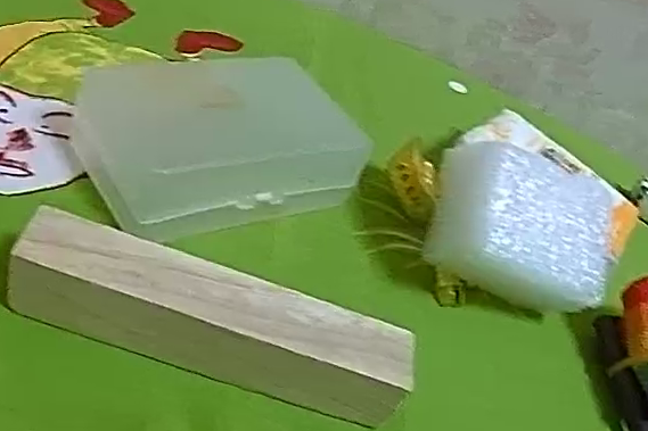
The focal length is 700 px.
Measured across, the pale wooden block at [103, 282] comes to 0.026 m.
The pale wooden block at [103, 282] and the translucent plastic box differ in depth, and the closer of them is the pale wooden block.
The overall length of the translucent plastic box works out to 0.090 m.
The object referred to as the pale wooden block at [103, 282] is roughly 0.098 m long.
